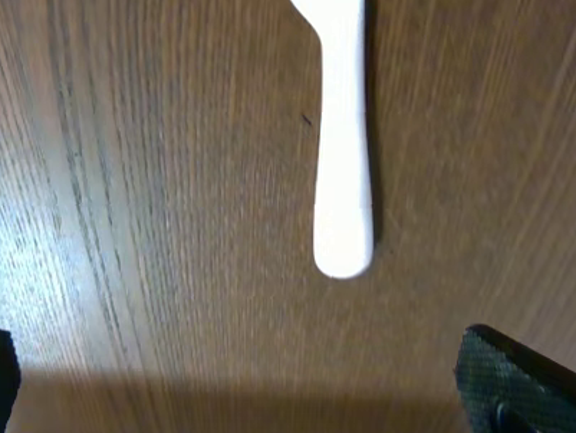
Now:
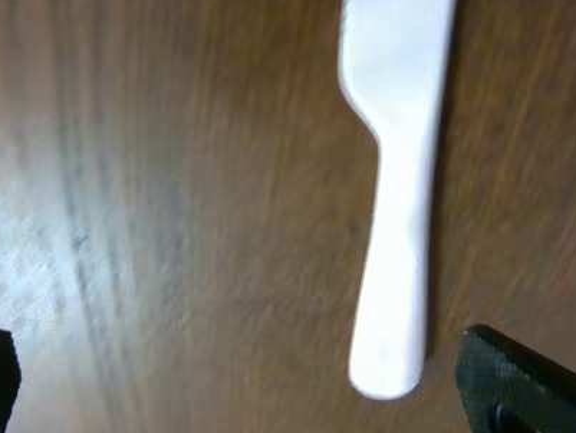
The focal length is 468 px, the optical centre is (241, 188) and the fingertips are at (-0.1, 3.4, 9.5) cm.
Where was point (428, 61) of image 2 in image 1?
out of view
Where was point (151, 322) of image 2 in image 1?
[140, 229]
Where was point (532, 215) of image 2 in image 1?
[449, 100]
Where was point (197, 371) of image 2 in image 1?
[183, 274]
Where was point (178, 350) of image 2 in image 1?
[165, 255]
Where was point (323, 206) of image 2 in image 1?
[280, 105]
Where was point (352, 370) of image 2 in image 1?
[316, 257]
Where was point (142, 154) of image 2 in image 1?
[125, 67]
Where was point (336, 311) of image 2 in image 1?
[298, 203]
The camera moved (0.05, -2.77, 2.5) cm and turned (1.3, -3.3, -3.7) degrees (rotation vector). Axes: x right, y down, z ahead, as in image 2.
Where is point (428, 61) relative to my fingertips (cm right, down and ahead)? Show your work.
Match in image 1: out of view, so can't triangulate
Depth by eye ≈ 10.4 cm
Right of the camera = (x − centre x) × depth / focal length = (428 − 241) × 10.4 / 468 = 4.2 cm
Down from the camera = (y − centre y) × depth / focal length = (61 − 188) × 10.4 / 468 = -2.8 cm
From the fingertips = (right, down, depth) − fingertips = (4.2, -2.8, 10.4) − (-0.1, 3.4, 9.5) = (4.3, -6.2, 0.9) cm
Would closing now pinch that exact spot? no
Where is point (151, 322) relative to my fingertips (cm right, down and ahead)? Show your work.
Match in image 1: (140, 229)
Lens distortion: small
With the camera's turn undone = (140, 229) rotated by (-1.3, 3.3, 3.7) degrees = (165, 234)
Parallax in y = 234 − 322 = -88 px
Pixels from centre = 234 − 188 = 46 px
Depth = (focal length × move down − pixels from centre × move ahead) / parallax = (468 × (-2.77) − 46 × 2.5) / (-88) = (-1296.36 − 115) / (-88) = -1411.36 / (-88) = 16.0 cm
Right of the camera = (x − centre x) × depth / focal length = (151 − 241) × 16.0 / 468 = -3.1 cm
Down from the camera = (y − centre y) × depth / focal length = (322 − 188) × 16.0 / 468 = 4.6 cm
From the fingertips = (right, down, depth) − fingertips = (-3.1, 4.6, 16.0) − (-0.1, 3.4, 9.5) = (-3.0, 1.2, 6.5) cm
Would closing now pinch that exact spot? no
